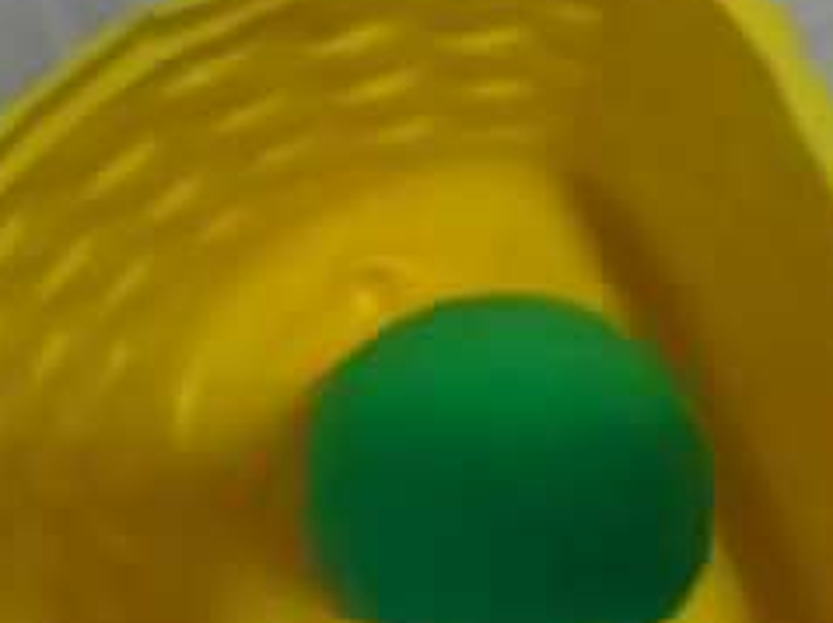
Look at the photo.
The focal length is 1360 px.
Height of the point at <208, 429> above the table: 0.0cm
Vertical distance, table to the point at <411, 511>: 6.4cm
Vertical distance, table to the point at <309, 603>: 0.0cm
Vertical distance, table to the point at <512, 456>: 6.5cm
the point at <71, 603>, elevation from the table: 5.6cm
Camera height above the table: 32.5cm
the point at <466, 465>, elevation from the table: 6.6cm
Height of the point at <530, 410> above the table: 6.5cm
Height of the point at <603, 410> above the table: 6.2cm
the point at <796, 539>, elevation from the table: 2.0cm
